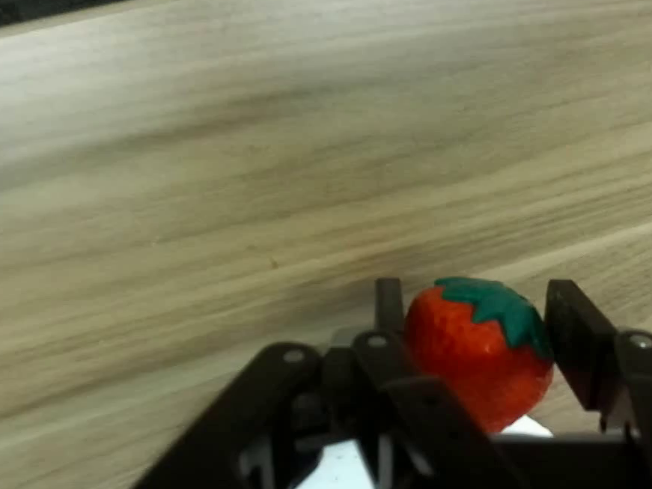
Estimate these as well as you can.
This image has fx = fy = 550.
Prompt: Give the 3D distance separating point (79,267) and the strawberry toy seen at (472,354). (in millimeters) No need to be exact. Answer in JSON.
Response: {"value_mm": 130}

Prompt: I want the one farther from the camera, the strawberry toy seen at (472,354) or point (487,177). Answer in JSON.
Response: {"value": "point (487,177)"}

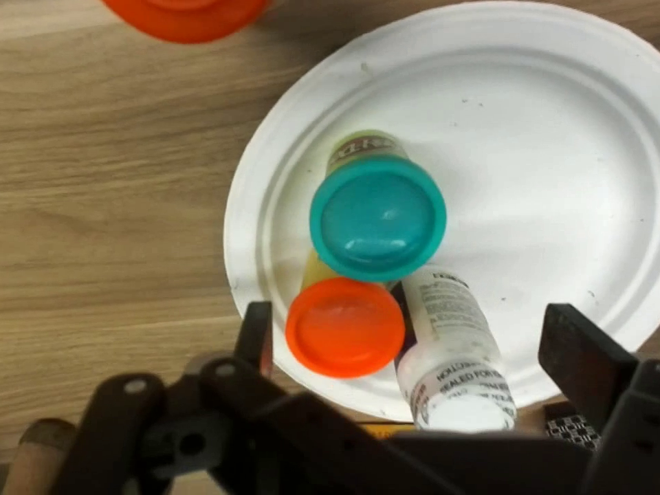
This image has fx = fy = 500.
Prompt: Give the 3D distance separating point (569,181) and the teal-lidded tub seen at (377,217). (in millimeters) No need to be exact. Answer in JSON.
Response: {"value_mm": 105}

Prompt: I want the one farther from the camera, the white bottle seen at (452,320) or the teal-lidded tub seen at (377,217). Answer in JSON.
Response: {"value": "white bottle"}

